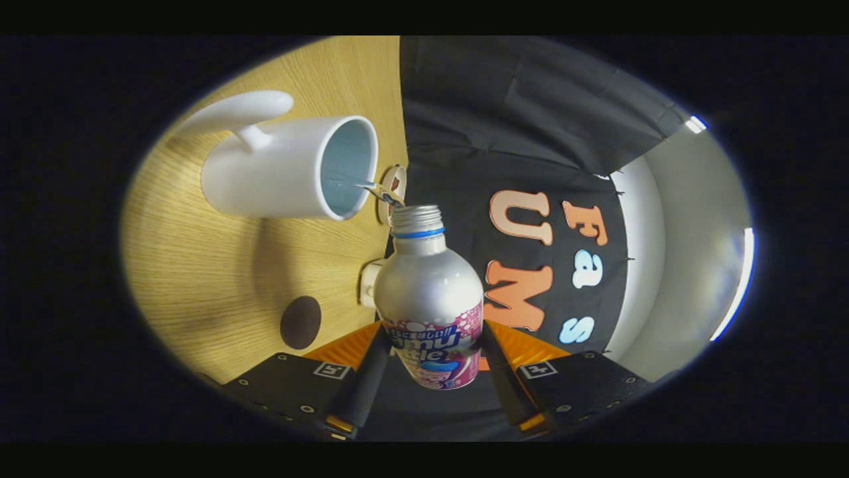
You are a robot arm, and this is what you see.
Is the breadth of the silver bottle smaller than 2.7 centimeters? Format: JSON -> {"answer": false}
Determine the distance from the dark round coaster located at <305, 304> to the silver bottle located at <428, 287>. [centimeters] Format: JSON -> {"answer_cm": 23.9}
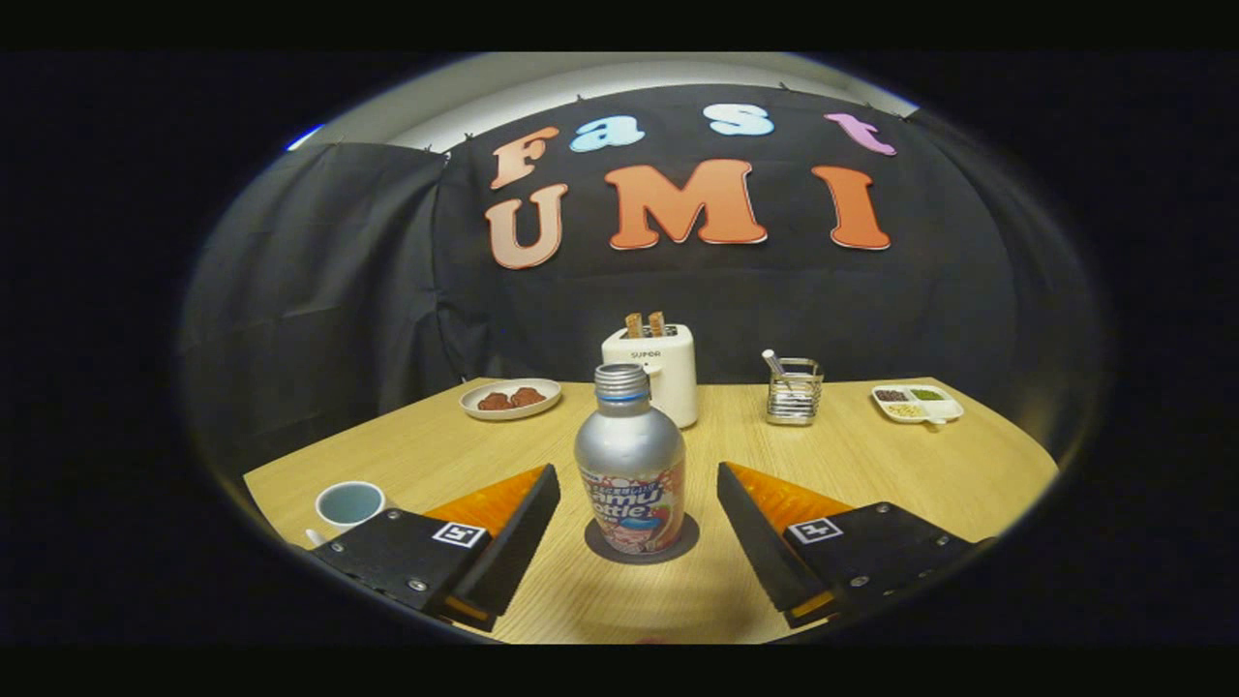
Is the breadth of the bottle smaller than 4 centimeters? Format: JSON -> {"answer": false}
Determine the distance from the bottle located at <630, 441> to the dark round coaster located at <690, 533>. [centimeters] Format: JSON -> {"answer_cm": 13.9}
